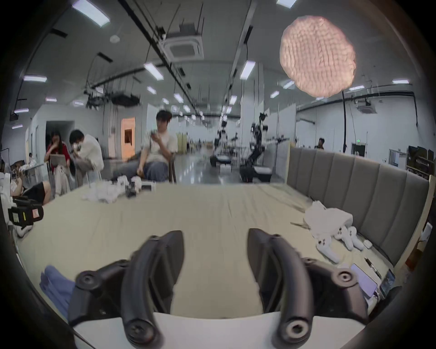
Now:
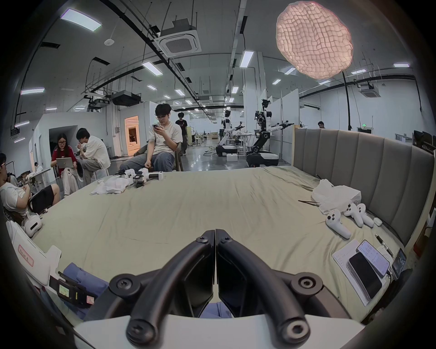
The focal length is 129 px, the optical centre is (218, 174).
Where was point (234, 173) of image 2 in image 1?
[227, 190]
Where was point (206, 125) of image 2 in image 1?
[201, 133]
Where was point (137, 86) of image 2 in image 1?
[137, 88]
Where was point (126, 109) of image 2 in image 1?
[124, 109]
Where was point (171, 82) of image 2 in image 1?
[170, 87]
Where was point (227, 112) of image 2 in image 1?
[223, 122]
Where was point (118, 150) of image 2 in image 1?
[113, 151]
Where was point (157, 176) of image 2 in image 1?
[149, 187]
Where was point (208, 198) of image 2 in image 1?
[201, 216]
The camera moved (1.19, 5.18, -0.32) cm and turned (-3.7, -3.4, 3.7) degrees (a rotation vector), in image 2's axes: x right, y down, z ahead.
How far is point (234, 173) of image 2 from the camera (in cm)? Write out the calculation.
Same point in image 1: (227, 190)
Lens distortion: small
With the camera's turn undone = (227, 190) rotated by (3.7, 3.4, -3.7) degrees = (235, 181)
Disparity in y = 181 - 173 = 8 px, too small to triangulate
Estimated depth ≈ 97.0 cm
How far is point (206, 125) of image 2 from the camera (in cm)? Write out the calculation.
Same point in image 1: (201, 133)
Lens distortion: small
With the camera's turn undone = (201, 133) rotated by (3.7, 3.4, -3.7) degrees = (206, 125)
Disparity in x = 206 - 206 = 0 px, too small to triangulate
Estimated depth ≈ 735.4 cm
